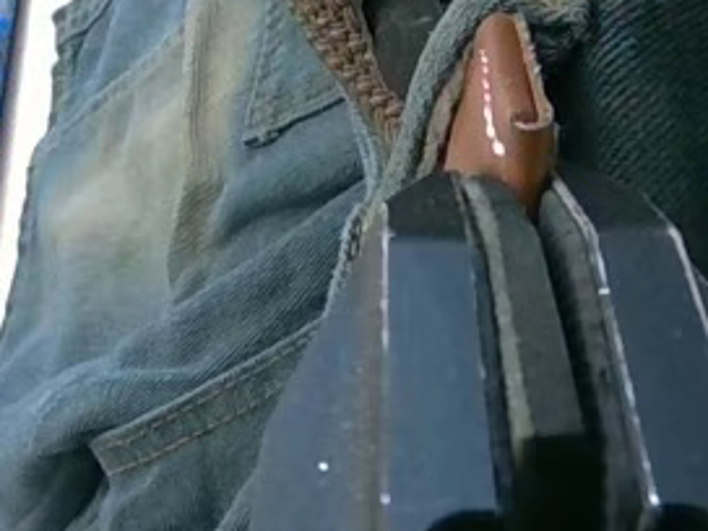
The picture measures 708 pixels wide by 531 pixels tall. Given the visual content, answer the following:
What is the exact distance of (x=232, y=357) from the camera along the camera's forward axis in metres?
0.257

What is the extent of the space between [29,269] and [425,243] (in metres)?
0.394

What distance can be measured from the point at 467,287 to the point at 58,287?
35.2 cm

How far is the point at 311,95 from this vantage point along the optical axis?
0.902 ft

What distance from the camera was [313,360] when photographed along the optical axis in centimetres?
7.0

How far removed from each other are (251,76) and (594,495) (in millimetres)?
260

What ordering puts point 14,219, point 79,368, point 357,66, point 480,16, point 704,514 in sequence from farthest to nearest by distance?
point 14,219
point 79,368
point 357,66
point 480,16
point 704,514

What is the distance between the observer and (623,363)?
0.065m

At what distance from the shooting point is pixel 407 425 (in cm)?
6.2

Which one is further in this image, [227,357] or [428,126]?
[227,357]

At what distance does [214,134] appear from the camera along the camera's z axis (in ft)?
1.045

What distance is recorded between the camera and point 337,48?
18.7 cm

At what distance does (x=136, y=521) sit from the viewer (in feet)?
0.891

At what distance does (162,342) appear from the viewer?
28.1 centimetres

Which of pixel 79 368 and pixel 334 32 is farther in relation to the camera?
pixel 79 368

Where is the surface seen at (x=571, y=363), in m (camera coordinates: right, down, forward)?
(0.015, 0.007, 0.069)

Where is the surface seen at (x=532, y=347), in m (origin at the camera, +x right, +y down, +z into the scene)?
(0.012, 0.005, 0.067)

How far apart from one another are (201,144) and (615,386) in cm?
27.1

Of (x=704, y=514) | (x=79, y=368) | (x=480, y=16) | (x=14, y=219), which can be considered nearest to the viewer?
(x=704, y=514)

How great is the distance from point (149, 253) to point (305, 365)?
27.1cm

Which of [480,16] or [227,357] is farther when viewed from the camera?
[227,357]

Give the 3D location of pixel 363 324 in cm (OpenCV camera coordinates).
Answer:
(0.1, 0.4, 6.9)
